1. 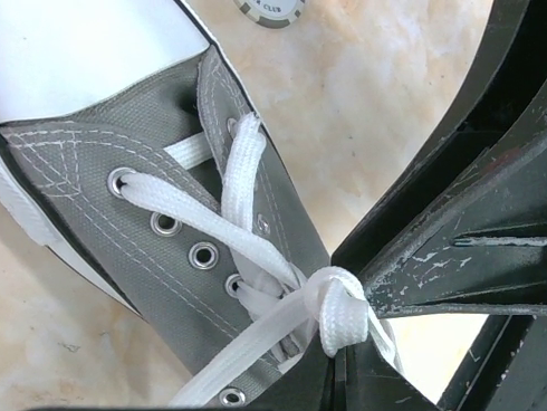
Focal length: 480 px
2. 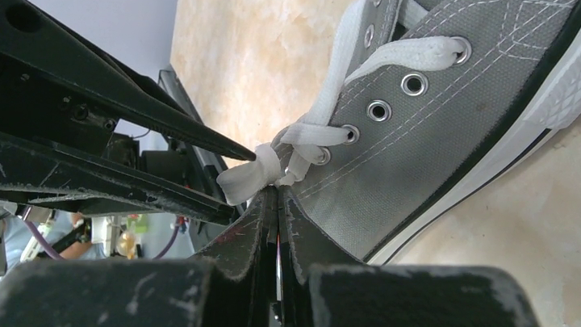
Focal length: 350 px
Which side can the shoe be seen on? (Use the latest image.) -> right
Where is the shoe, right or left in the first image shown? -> left
